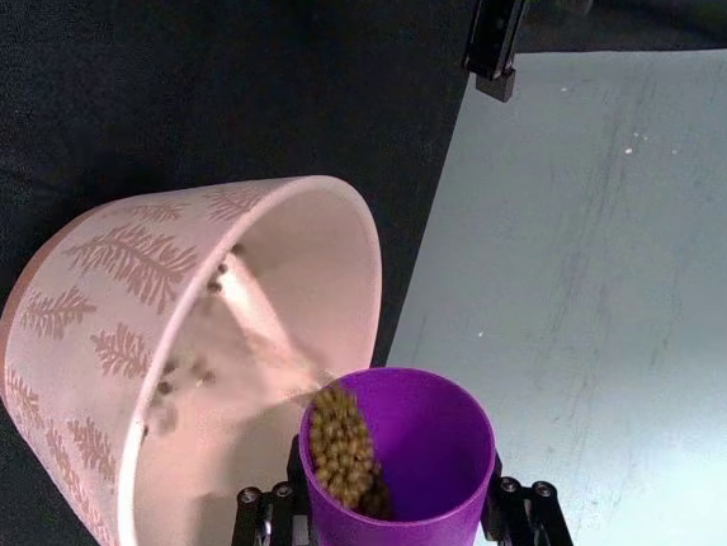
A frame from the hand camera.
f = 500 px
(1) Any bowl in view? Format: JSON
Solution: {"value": true}
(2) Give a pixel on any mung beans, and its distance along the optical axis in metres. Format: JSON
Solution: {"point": [343, 452], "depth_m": 0.158}
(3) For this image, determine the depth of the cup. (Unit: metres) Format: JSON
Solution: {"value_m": 0.164}
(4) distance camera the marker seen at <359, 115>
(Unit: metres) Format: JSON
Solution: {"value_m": null}
